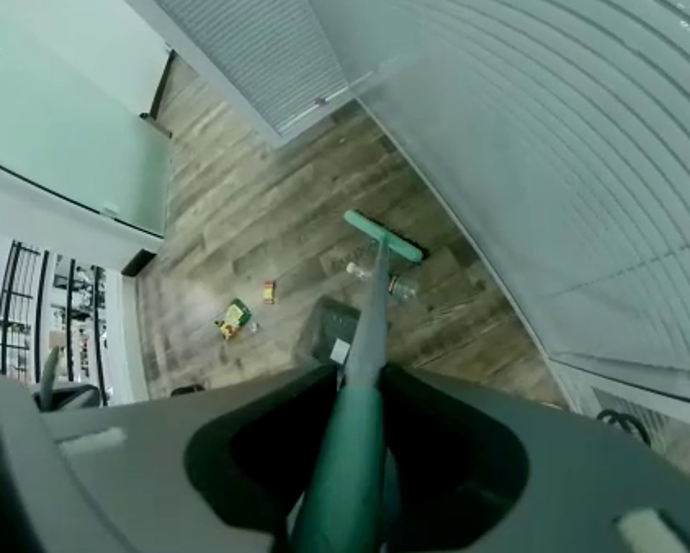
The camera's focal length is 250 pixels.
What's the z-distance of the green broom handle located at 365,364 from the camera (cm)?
11.1 cm
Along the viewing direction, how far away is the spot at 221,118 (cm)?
135.9 cm
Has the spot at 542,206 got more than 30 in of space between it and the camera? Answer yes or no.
no
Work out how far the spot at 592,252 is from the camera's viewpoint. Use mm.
238 mm
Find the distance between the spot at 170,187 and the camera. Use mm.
1401 mm
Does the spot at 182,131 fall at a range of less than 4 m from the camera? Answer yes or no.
yes
